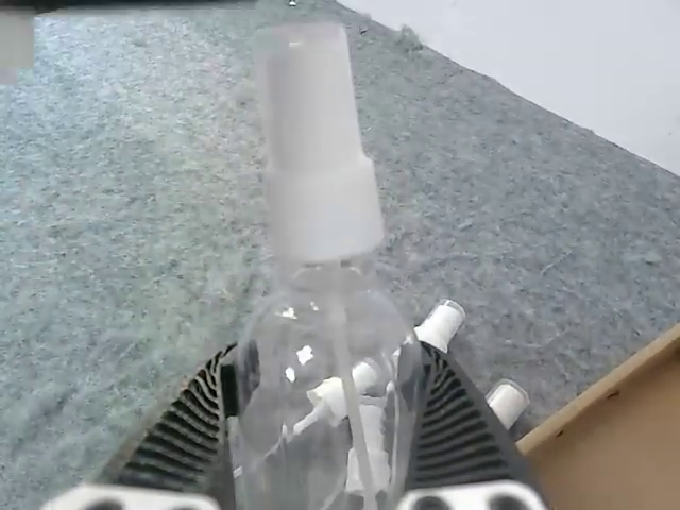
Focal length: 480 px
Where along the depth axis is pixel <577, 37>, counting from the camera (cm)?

37.4 cm

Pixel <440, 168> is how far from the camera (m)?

0.345 m

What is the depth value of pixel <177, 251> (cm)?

28.9 cm

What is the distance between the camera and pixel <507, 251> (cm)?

30.3 cm

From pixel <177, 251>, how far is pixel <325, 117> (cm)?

21.6 cm

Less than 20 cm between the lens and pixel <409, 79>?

No

